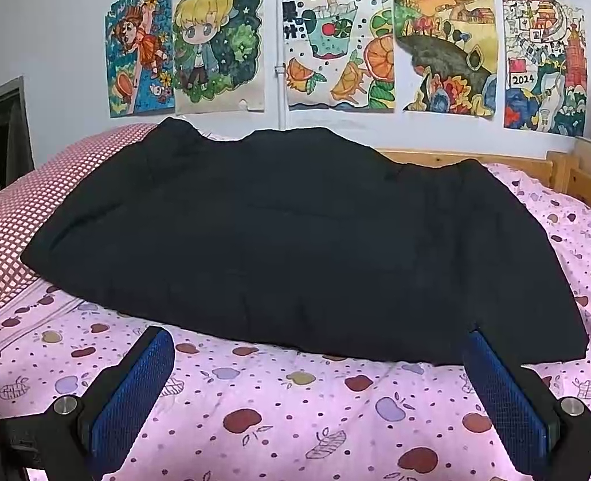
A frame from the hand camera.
If you measured from the camera, would point column 176, row 45 or the black garment at column 306, row 237 be closer?
Answer:
the black garment at column 306, row 237
Which has the lower depth value, point column 94, row 197 or point column 190, row 314?
Answer:
point column 190, row 314
How far off is the pink apple-print sheet at column 313, row 443 from whoever took this picture, in mm? Roughly is fine.
Answer:
around 173 mm
How far does the camera sit from point column 575, row 207, in mm? Roughly is fine.
Answer:
around 417 mm
Which is at less depth: point column 238, row 346 or point column 40, row 49?
Answer:
point column 238, row 346
Camera-to-point column 250, row 51 range, in mm? Roughly is fine.
Answer:
around 784 mm
If I drew a straight line from point column 176, row 45 to the pink apple-print sheet at column 313, row 443, how long would it be, in mm? Roughly is fine.
Answer:
around 943 mm
